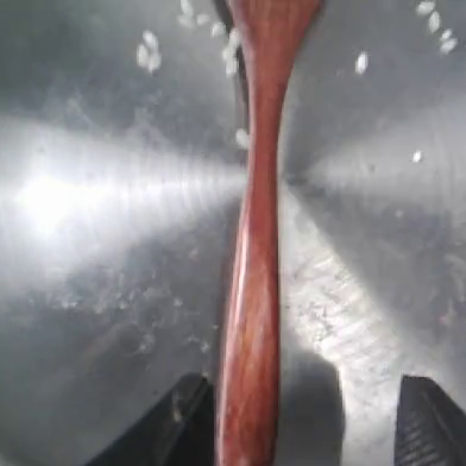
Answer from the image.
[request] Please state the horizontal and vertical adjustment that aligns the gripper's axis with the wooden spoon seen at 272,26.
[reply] Left: 0.9 cm and up: 7.6 cm
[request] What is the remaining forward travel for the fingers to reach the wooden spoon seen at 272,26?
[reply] Around 7.2 cm
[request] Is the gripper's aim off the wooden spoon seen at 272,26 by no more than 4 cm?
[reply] No
